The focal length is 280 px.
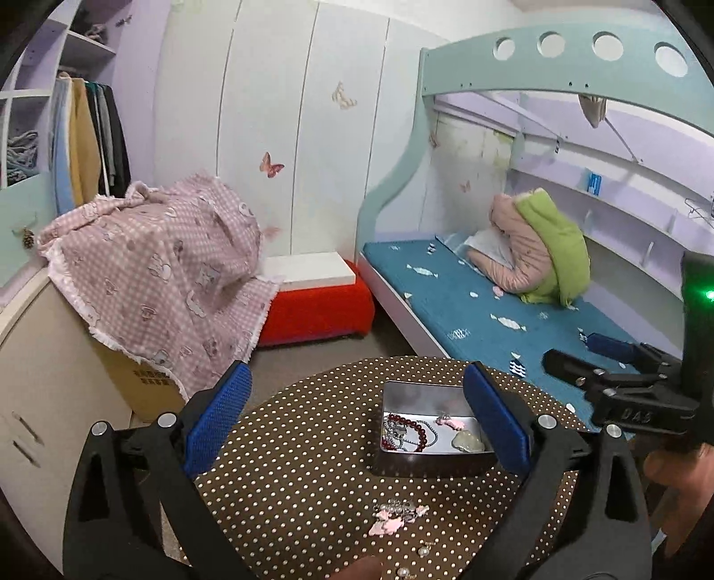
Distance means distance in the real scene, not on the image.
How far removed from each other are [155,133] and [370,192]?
1.204 meters

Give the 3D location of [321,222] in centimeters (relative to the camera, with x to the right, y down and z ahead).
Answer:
(-19.5, -35.2, 146.4)

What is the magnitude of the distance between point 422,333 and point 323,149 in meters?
1.003

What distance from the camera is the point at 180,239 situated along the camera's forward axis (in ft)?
2.020

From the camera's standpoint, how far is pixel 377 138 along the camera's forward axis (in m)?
1.319

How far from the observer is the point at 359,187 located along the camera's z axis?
4.698ft

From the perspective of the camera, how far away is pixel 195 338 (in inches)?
25.79

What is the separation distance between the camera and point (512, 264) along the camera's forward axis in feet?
4.104

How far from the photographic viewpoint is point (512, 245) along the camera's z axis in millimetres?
1246

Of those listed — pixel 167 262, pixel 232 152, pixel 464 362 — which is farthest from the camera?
pixel 232 152

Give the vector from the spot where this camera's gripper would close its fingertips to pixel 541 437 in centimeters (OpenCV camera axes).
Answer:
(5.5, 1.0, -7.1)

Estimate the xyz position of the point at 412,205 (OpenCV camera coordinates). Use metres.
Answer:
(0.335, -0.499, 1.588)

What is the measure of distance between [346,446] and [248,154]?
1.302 metres

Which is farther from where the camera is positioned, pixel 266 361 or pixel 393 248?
pixel 393 248

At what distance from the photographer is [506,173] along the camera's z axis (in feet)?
5.582

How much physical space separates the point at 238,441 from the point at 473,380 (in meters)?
0.292

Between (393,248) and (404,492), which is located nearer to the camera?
(404,492)

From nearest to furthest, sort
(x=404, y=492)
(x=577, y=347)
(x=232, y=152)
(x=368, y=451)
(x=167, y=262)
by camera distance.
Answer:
(x=404, y=492), (x=368, y=451), (x=167, y=262), (x=577, y=347), (x=232, y=152)

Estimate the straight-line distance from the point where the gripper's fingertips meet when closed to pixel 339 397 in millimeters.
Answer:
251

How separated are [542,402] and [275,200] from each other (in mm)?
1364

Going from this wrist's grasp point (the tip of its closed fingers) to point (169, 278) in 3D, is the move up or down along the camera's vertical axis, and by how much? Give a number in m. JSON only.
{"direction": "up", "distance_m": 0.056}

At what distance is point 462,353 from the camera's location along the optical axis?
0.854 meters

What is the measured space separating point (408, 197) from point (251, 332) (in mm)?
1142

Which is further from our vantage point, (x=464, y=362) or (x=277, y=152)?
(x=277, y=152)

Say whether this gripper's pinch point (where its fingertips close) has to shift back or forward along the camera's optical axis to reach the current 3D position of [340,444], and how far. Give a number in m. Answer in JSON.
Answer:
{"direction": "forward", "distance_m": 0.157}

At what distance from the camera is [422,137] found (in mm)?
1371

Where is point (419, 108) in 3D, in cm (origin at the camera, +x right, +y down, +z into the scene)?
(34.6, -100.0, 126.6)
